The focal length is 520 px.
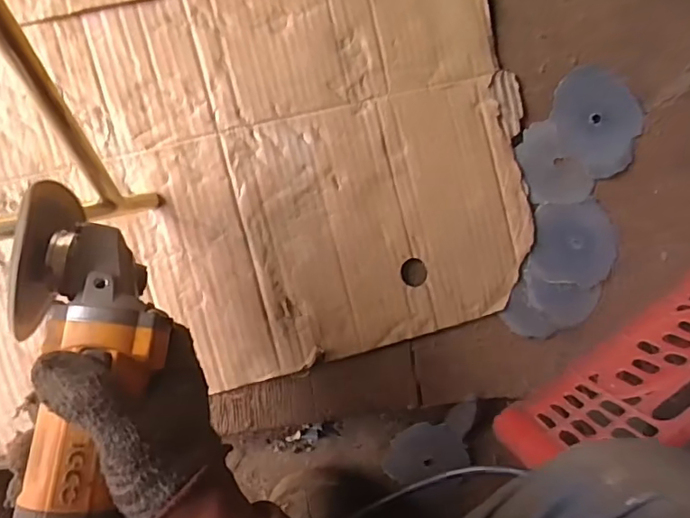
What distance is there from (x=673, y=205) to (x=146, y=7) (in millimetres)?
501

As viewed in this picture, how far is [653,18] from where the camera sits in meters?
0.488

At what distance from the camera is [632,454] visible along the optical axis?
27.8 cm

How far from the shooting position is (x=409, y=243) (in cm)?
46.4

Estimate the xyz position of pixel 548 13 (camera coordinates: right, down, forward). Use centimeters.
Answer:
(18.6, -22.4, 47.1)

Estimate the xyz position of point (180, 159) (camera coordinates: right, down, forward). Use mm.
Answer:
(-139, -84, 434)

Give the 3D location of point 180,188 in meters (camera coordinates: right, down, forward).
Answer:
(-0.139, -0.060, 0.436)

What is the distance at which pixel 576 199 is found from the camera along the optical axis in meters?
0.487

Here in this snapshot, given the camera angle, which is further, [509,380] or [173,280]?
[509,380]

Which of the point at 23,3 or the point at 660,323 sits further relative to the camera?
the point at 660,323

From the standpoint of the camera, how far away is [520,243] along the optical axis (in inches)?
18.75

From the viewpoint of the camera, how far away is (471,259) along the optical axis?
0.473 meters

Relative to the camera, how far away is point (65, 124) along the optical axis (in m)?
0.314

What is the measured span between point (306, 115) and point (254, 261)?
0.437ft

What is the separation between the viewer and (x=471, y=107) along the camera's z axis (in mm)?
465

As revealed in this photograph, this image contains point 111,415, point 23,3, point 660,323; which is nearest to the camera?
point 111,415

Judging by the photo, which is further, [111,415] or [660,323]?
[660,323]

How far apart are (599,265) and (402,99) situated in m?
0.243

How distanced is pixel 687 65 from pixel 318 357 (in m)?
0.439

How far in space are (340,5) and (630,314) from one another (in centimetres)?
38.4

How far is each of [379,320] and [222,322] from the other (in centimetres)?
13.8

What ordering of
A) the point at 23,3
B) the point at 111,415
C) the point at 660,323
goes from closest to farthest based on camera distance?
the point at 111,415 < the point at 23,3 < the point at 660,323

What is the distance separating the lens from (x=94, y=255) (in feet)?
1.030
